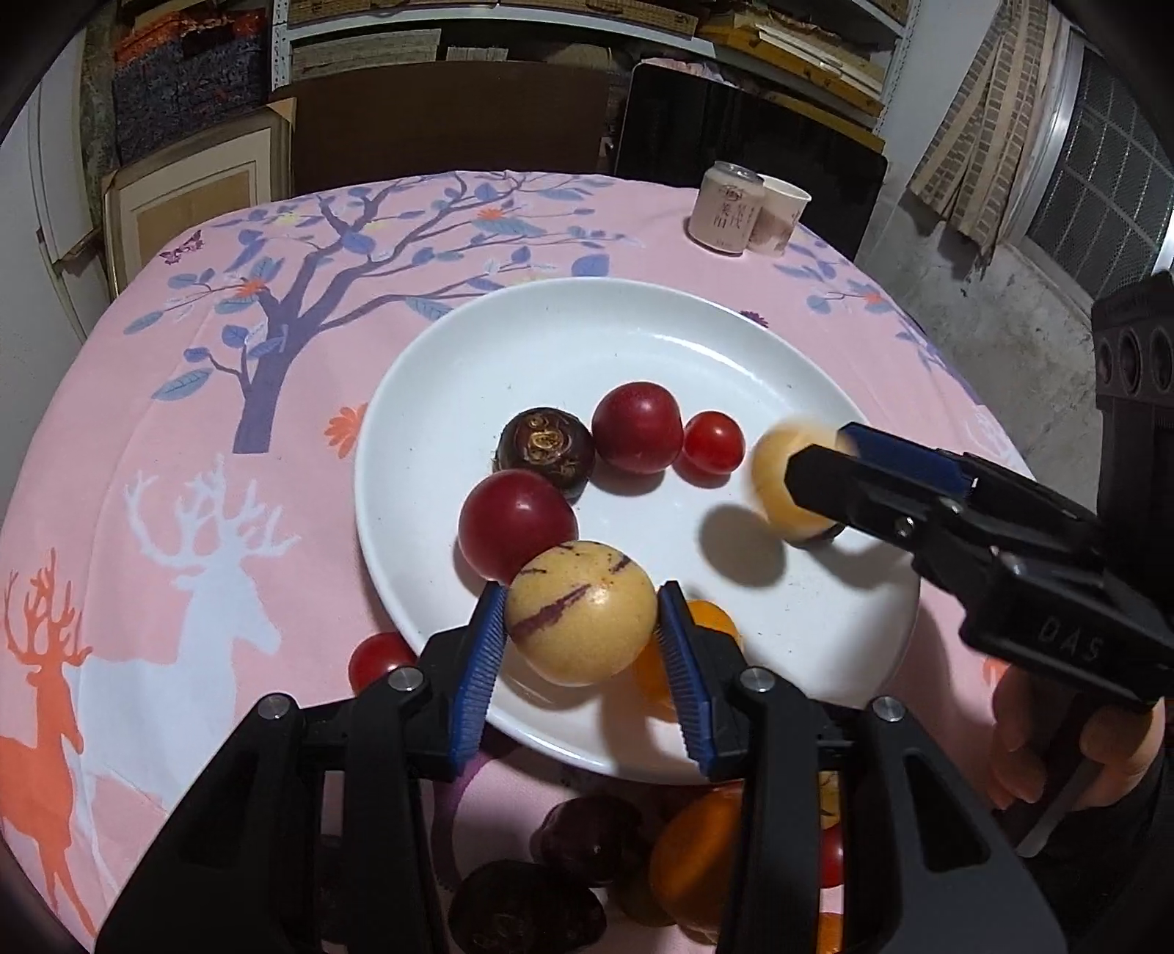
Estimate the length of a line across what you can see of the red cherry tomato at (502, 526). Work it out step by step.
True span ≈ 3.7 cm
Edges: (462, 553), (557, 490)
Apparent span = sqrt((557 - 462)^2 + (553 - 490)^2) = 114 px
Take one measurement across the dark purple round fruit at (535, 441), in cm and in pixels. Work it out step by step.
True span ≈ 3.8 cm
Edges: (504, 428), (593, 466)
Apparent span = sqrt((593 - 504)^2 + (466 - 428)^2) = 97 px
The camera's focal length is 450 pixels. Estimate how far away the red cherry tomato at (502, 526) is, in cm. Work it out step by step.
Distance = focal length * true span / apparent span = 450 * 3.7 / 114 = 14.6 cm
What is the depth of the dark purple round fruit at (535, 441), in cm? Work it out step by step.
Distance = focal length * true span / apparent span = 450 * 3.8 / 97 = 17.6 cm
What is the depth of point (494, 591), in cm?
11.1
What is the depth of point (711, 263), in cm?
38.4
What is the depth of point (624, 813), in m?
0.11
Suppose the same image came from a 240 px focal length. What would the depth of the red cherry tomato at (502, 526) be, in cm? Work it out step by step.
Distance = focal length * true span / apparent span = 240 * 3.7 / 114 = 7.8 cm
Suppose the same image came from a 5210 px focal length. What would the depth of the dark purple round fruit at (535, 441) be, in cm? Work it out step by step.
Distance = focal length * true span / apparent span = 5210 * 3.8 / 97 = 204.1 cm
